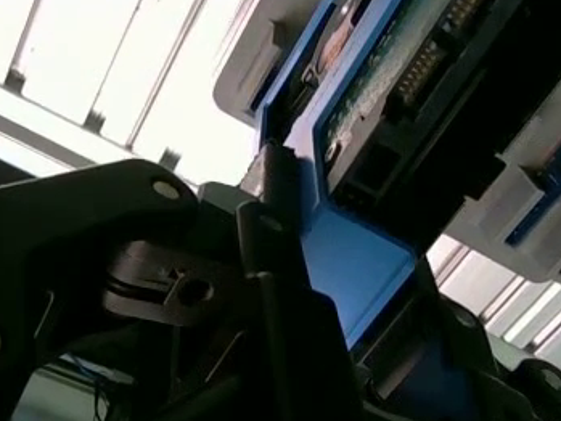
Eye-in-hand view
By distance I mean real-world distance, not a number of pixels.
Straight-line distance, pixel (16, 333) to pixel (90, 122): 256 millimeters.
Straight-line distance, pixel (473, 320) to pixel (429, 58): 51 millimeters.
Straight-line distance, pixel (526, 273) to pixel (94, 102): 238 millimeters.
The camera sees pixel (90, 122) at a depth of 313 millimeters.
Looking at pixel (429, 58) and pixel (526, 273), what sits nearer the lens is pixel (429, 58).
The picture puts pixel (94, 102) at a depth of 307 millimeters.
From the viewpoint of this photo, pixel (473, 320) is 125 millimeters away.
